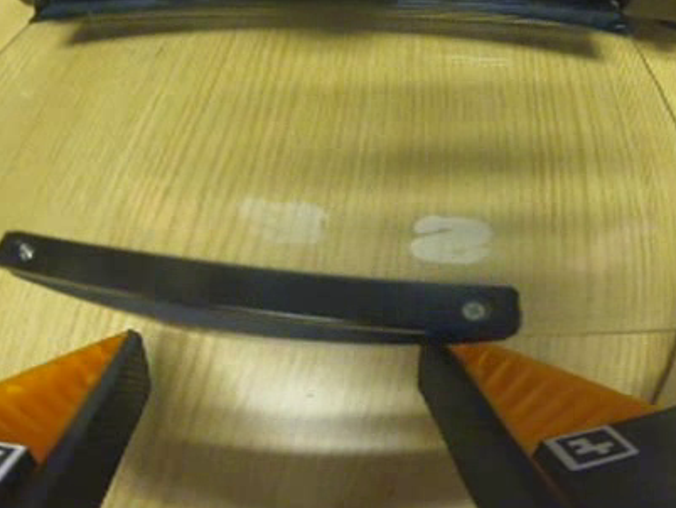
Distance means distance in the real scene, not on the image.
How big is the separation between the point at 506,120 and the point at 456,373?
138 millimetres

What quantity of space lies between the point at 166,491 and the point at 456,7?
253mm

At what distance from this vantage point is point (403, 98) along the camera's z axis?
232 mm

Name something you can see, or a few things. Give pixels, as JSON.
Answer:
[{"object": "glass door", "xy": [299, 152]}]

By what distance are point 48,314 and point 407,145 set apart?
6.57 inches

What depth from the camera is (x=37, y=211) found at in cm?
22.6

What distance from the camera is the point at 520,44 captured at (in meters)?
0.235

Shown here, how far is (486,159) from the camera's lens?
215 millimetres

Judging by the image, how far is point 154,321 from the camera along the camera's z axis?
0.192 metres

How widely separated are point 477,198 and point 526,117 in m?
0.050

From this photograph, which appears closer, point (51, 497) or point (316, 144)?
point (51, 497)

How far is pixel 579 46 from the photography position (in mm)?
230

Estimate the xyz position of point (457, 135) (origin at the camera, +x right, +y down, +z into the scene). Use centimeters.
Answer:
(5.1, -5.5, 22.1)

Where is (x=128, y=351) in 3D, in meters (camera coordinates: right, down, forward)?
(-0.056, 0.033, 0.142)

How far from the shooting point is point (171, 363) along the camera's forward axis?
0.187m

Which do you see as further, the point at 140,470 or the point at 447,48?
the point at 447,48

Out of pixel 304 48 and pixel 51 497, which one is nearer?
pixel 51 497

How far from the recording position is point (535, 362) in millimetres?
134
